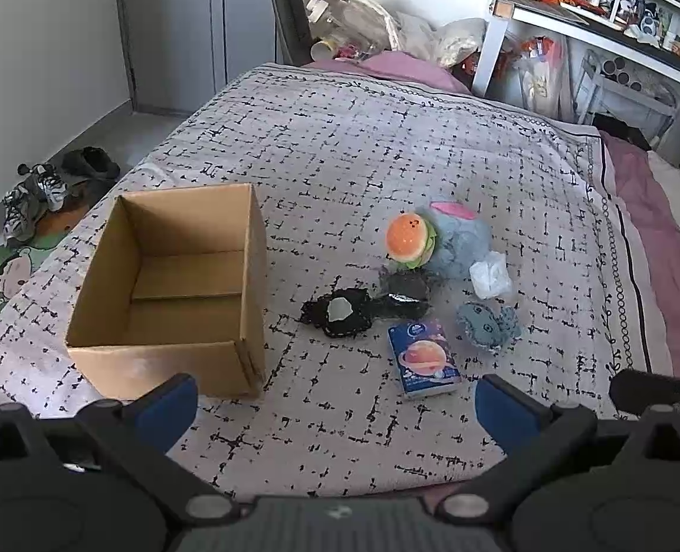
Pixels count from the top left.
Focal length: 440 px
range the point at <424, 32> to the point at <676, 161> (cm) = 88
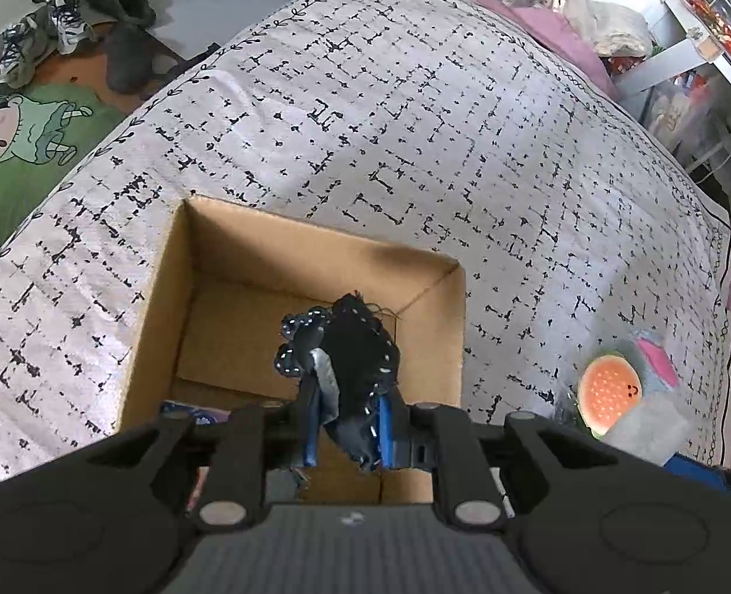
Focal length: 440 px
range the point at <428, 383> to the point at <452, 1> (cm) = 57
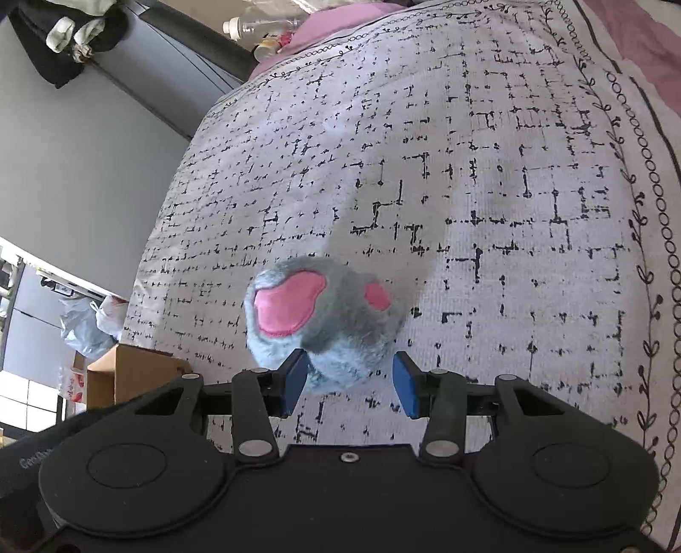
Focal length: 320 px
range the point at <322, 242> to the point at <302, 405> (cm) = 13
